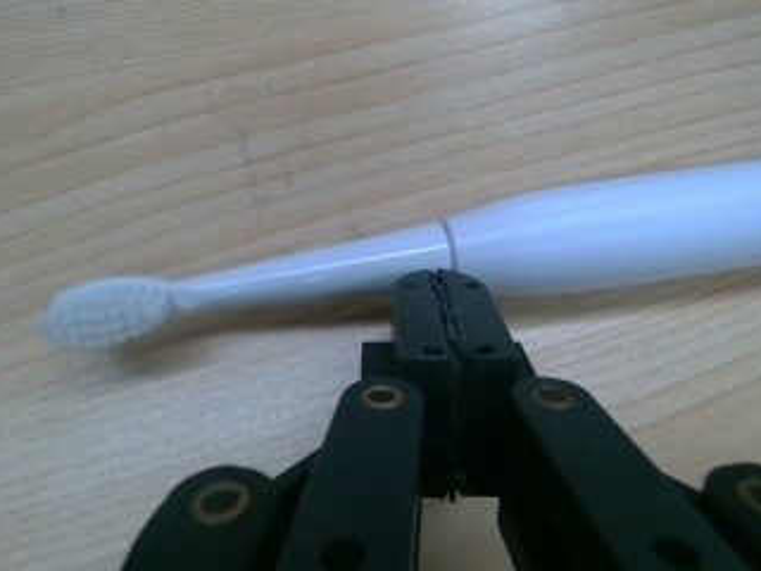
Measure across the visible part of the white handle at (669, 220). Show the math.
Physical size ≈ 2.4 cm
Edges: (663, 174), (677, 276)
Size in the image = sqrt((677 - 663)^2 + (276 - 174)^2) = 103 px
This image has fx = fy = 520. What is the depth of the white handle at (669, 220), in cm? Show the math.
Distance = focal length * physical size / size in the image = 520 * 2.4 / 103 = 12.1 cm
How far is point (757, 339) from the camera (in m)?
0.12
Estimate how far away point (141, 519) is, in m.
0.10
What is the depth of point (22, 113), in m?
0.14
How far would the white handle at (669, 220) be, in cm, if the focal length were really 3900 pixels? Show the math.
Distance = focal length * physical size / size in the image = 3900 * 2.4 / 103 = 90.9 cm
